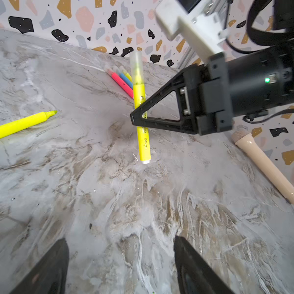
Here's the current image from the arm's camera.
Q1. gripper to the bright yellow plastic pen at pixel <139, 89> move?? left right up down fwd back
In mm, please. Count right and down and forward as positive.
A1. (24, -62, 161)

